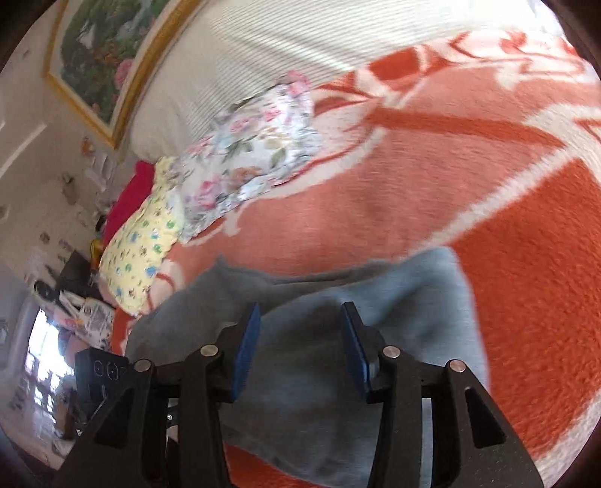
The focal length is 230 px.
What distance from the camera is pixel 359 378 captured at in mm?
74

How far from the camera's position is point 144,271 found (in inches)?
21.44

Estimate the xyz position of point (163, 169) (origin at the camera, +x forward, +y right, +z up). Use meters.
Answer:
(0.672, -0.463, 0.271)

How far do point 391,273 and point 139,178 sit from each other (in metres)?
0.95

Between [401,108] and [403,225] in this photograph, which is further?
[401,108]

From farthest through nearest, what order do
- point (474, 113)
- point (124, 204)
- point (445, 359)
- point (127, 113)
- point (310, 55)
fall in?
point (127, 113), point (124, 204), point (310, 55), point (474, 113), point (445, 359)

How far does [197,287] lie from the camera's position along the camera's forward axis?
338 millimetres

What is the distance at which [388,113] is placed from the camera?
0.30 m

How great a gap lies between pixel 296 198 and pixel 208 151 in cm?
33.1

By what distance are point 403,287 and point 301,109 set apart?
1.458 ft

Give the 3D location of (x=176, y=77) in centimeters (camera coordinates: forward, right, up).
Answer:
(44.0, -33.3, 46.6)

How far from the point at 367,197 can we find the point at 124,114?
51.73 inches

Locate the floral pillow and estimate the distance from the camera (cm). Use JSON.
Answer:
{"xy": [255, 150], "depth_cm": 42.2}

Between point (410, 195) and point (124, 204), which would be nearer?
point (410, 195)

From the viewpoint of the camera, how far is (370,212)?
0.24m

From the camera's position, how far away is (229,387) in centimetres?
6.4

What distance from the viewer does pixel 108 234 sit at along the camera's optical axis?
26.86 inches

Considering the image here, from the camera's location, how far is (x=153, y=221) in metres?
0.57
